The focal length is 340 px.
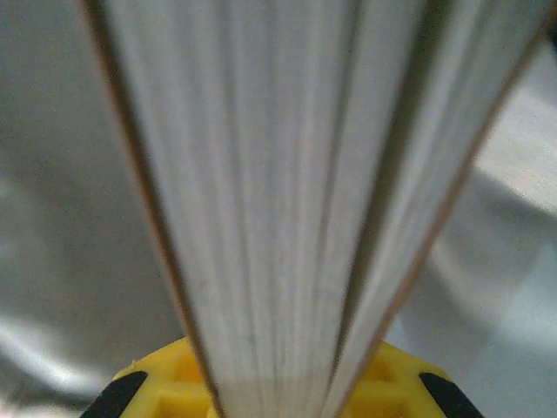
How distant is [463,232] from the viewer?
0.220 m

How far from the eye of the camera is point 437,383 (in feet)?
0.197

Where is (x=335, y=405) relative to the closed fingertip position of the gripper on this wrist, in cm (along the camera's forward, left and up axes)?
(-3.6, -0.9, 0.1)

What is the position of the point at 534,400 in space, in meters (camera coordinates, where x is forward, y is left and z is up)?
(0.171, -0.128, -0.098)

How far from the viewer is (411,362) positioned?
66 millimetres

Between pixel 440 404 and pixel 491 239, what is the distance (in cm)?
17.9

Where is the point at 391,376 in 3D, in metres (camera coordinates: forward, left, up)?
(0.062, -0.020, -0.032)

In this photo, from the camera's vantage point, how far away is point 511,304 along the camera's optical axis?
18.9 cm

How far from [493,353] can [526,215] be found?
0.266 ft

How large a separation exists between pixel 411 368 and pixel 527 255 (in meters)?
0.160

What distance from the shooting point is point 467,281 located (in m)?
0.215

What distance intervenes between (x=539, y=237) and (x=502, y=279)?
1.25 inches

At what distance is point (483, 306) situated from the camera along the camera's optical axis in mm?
203

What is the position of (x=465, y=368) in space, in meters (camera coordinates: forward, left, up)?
(0.209, -0.113, -0.101)

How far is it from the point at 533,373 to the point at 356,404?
17.1 centimetres

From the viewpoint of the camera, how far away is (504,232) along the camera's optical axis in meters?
0.195

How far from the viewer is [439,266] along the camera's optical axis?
0.235 meters

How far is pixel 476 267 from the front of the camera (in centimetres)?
21.0
